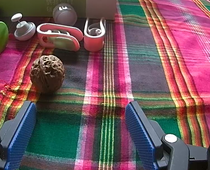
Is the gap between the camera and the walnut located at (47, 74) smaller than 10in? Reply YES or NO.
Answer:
YES
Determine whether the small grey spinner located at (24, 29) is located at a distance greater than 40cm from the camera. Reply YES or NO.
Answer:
NO
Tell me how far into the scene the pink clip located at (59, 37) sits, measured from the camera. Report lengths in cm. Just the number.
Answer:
15.5
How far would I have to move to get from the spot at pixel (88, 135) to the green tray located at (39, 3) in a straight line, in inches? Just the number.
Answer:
6.7
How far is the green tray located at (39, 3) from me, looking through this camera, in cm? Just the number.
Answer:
18.7
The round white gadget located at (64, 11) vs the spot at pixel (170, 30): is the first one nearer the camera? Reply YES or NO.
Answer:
YES
